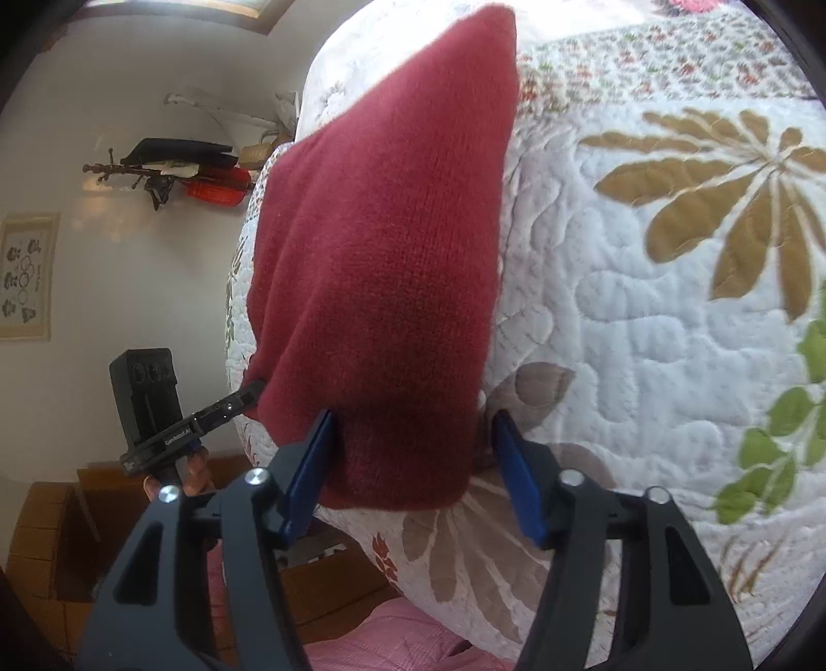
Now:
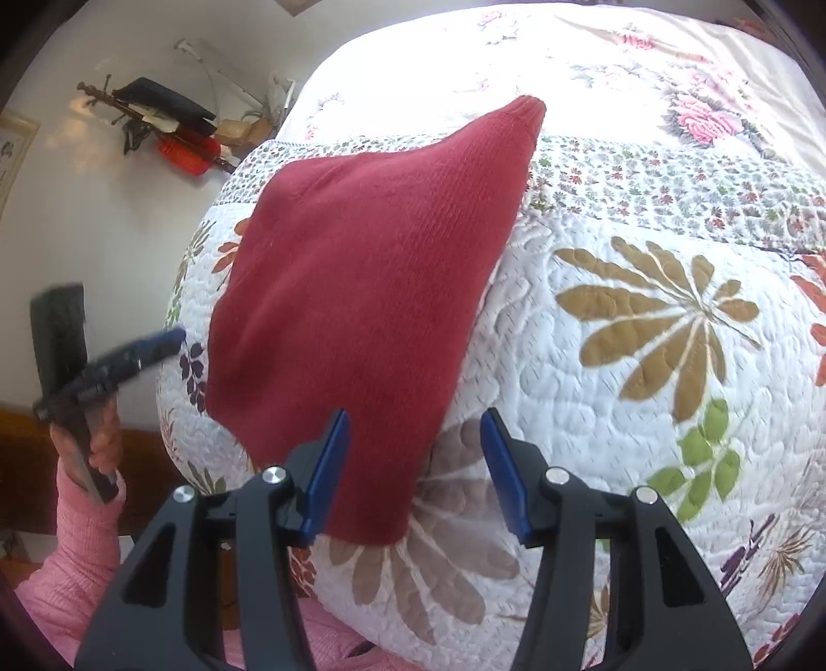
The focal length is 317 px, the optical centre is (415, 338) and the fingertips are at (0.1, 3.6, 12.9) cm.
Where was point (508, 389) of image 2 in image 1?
[565, 317]
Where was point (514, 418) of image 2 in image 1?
[579, 354]
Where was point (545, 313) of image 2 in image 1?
[587, 209]
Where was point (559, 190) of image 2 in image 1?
[570, 88]
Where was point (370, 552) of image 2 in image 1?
[441, 545]
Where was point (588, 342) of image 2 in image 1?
[651, 231]
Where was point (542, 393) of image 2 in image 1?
[608, 312]
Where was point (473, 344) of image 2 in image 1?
[509, 270]
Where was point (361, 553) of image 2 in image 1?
[433, 546]
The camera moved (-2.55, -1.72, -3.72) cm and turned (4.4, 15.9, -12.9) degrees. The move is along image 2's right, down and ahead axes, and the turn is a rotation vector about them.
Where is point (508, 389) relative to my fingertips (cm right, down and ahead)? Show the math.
Same point in image 1: (565, 317)
Lens distortion: too large to triangulate
Depth by eye ≈ 16.5 cm
Right of the camera ≈ 5.1 cm
Down from the camera ≈ 2.8 cm
Offset = (right, down, depth) − fingertips = (5.1, 2.8, 16.5) − (0.1, 3.6, 12.9) = (5.0, -0.8, 3.6) cm
If I closed now, would that point be between the fingertips? no
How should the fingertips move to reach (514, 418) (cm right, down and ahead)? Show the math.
Same point in image 1: (579, 354)
Lens distortion: too large to triangulate
Depth by eye ≈ 15.8 cm
Right of the camera ≈ 5.2 cm
Down from the camera ≈ 4.2 cm
Offset = (right, down, depth) − fingertips = (5.2, 4.2, 15.8) − (0.1, 3.6, 12.9) = (5.1, 0.6, 2.9) cm
If I closed now, would that point be between the fingertips? no
